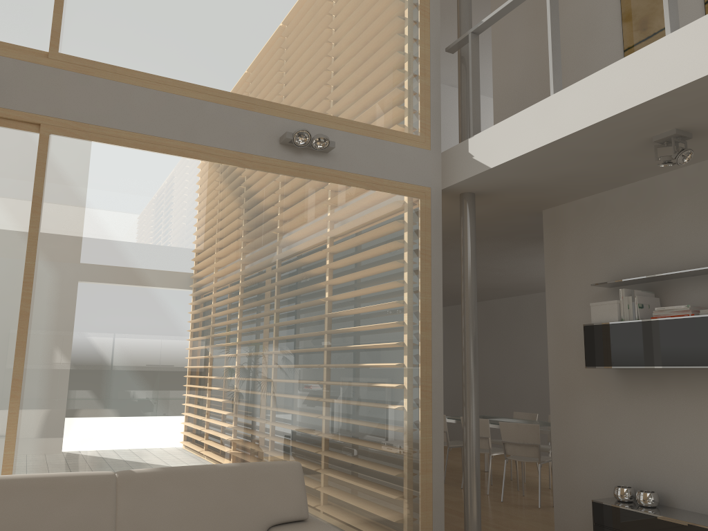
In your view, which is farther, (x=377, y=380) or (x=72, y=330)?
(x=377, y=380)

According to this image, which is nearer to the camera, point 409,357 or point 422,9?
point 409,357

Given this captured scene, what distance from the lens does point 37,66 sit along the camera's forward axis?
3512 mm

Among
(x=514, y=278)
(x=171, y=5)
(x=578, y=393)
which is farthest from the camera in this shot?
(x=514, y=278)

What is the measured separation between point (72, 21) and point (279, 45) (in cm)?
132

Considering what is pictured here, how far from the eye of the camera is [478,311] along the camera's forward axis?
38.9 feet

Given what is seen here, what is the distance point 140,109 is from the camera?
375cm

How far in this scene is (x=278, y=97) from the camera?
4.21 meters

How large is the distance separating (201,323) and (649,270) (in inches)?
121

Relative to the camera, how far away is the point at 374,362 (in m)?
4.25

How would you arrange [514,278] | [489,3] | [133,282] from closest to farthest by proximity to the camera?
[133,282], [489,3], [514,278]

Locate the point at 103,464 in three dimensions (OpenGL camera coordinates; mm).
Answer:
(-1378, -1097, -3371)

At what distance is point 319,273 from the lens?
4.16 m

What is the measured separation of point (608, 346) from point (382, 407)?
1606mm

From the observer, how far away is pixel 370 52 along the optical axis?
4.63m

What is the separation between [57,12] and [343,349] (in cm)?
271

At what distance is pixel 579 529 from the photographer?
463cm

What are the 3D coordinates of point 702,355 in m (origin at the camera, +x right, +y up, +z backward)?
(2.05, -0.53, -3.61)

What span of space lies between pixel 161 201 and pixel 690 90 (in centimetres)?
297

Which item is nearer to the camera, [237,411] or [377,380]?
[237,411]

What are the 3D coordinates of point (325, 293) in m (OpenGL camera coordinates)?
(-0.19, -0.19, -4.16)

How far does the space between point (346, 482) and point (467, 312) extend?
1534mm

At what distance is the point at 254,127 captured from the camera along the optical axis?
4087 millimetres
